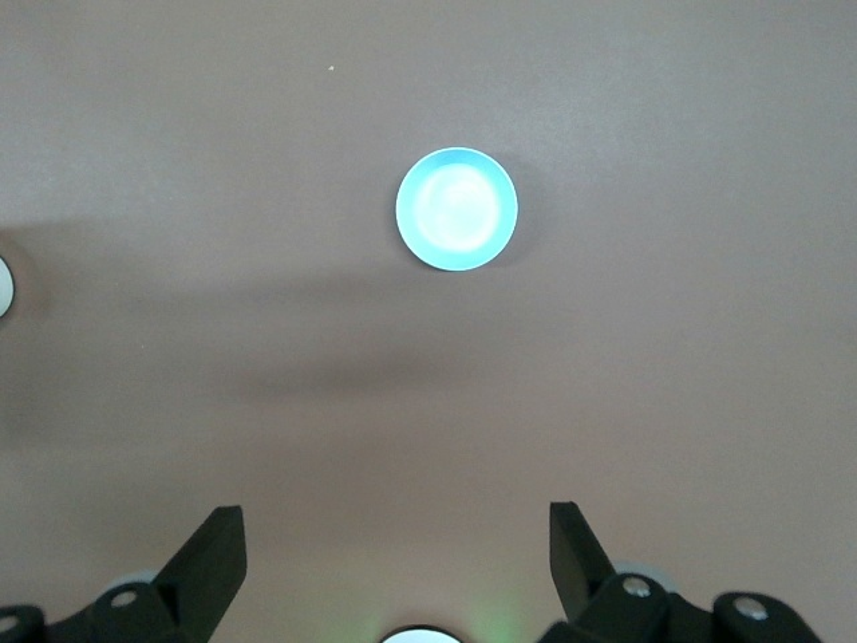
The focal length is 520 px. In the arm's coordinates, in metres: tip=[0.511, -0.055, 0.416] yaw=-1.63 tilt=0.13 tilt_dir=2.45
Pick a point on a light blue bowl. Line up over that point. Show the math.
Light blue bowl: at (457, 201)
Going straight down, the gripper lands at: (448, 292)
Error right in the picture ≈ 0.010 m
Error up in the picture ≈ 0.098 m
Picture right, in the arm's axes = (cos(yaw), sin(yaw)) = (cos(-1.63), sin(-1.63)) = (-0.059, -0.998)
Picture up, in the arm's axes = (-sin(yaw), cos(yaw)) = (0.998, -0.059)
Move = error right × picture right + error up × picture up = 0.010 × (-0.059, -0.998) + 0.098 × (0.998, -0.059) = (0.097, -0.016) m
Goal = tip + move = (0.511, -0.055) + (0.097, -0.016) = (0.608, -0.071) m
Distance to move = √(0.097² + (-0.016)²) = 0.098 m
Lined up already (within 0.02 m)? 0.098 ≥ 0.02, so no
